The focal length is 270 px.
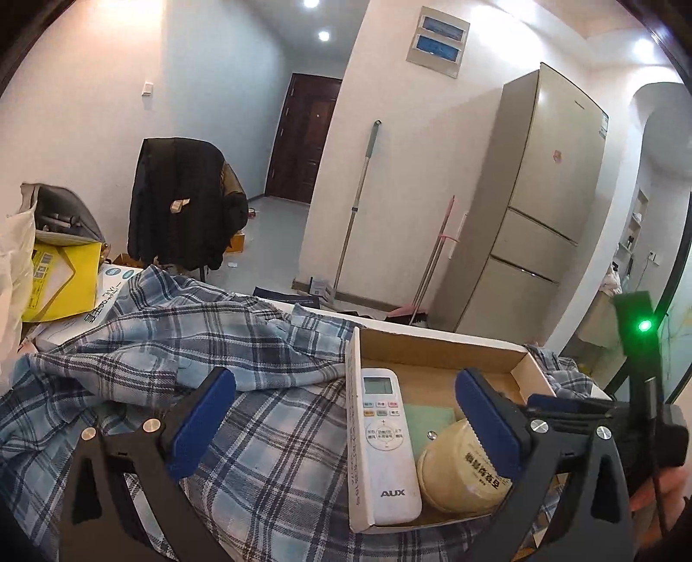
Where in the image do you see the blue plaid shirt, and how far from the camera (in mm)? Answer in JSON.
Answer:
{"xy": [172, 346], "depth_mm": 187}

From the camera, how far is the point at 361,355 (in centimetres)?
26.8

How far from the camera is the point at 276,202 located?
3.848 meters

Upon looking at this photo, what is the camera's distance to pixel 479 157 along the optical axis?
130.2 centimetres

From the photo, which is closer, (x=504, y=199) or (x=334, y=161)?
(x=504, y=199)

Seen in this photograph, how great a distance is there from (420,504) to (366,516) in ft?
0.159

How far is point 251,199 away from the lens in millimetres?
3598

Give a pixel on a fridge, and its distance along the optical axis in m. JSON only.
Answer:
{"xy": [545, 208], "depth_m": 0.951}

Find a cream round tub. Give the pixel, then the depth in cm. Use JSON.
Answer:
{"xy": [458, 471], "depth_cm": 12.2}

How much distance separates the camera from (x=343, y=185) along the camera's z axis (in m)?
1.470

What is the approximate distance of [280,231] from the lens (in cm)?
273.8

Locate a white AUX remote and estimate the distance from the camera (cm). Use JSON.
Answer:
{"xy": [384, 441], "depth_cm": 17.3}

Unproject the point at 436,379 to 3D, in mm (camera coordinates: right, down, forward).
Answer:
(99, 95, 267)

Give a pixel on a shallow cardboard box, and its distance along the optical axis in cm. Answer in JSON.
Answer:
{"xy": [437, 346], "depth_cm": 26.9}

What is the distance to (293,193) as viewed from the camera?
3.982 m

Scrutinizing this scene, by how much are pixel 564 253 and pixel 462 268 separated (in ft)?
2.026

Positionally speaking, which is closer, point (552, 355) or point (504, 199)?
point (552, 355)

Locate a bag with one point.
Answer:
(56, 268)

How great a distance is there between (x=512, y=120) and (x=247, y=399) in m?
1.568

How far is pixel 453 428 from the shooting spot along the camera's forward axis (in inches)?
6.05

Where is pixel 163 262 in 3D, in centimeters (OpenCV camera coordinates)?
(-97.3, -15.7, 117.3)

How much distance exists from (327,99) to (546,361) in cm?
423.8
